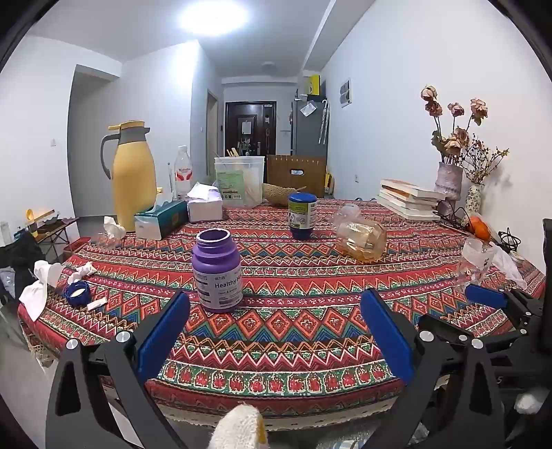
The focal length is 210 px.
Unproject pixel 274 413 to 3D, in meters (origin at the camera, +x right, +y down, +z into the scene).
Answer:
(0.000, 0.163, 0.139)

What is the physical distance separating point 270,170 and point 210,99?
310.4 centimetres

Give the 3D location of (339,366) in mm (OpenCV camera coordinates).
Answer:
(68, 140, 181)

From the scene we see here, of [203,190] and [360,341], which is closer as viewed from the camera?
[360,341]

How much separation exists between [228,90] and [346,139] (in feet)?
11.347

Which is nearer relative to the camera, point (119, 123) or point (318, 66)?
point (119, 123)

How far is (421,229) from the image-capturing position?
0.566 metres

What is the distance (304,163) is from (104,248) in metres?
1.239

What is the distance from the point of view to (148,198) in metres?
0.509

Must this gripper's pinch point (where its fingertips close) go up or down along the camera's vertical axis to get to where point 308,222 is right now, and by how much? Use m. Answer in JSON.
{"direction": "up", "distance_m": 0.056}

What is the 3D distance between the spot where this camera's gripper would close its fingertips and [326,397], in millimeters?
132

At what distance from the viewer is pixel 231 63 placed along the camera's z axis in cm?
300.3

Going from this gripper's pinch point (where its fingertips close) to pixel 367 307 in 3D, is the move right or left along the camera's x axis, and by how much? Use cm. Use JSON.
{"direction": "right", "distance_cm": 5.0}

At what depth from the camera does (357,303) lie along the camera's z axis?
0.906 feet

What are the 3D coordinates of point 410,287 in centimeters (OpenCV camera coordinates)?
(23.5, 9.5, 30.2)

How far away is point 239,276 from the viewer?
261 millimetres

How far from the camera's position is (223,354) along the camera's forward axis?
197 mm

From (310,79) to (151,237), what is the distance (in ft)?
11.921

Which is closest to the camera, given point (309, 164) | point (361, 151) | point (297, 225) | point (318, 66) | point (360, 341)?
point (360, 341)

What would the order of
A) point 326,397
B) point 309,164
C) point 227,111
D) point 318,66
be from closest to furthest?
point 326,397 < point 309,164 < point 318,66 < point 227,111

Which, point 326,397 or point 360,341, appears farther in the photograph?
point 360,341

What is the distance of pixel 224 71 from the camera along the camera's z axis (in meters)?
3.367

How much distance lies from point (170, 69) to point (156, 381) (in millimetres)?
3363

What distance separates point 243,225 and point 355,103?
2.107m

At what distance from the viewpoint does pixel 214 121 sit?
3.783 metres

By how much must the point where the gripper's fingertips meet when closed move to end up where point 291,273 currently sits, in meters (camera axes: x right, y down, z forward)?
(0.029, 0.035, 0.225)

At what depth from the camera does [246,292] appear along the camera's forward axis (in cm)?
30.4
